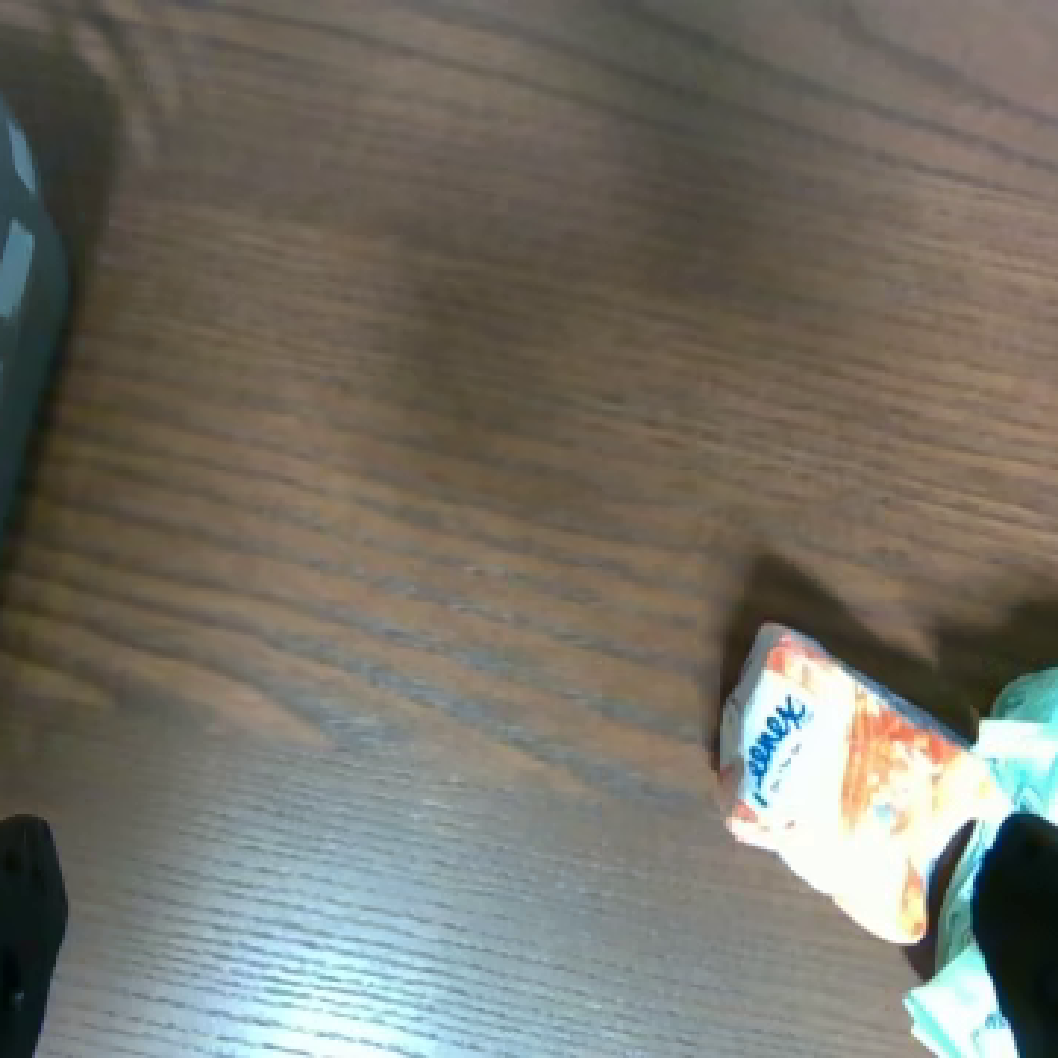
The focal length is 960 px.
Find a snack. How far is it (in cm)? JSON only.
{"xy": [850, 780], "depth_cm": 21.8}
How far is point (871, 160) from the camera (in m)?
0.275
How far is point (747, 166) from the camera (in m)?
0.274
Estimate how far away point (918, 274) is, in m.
0.272
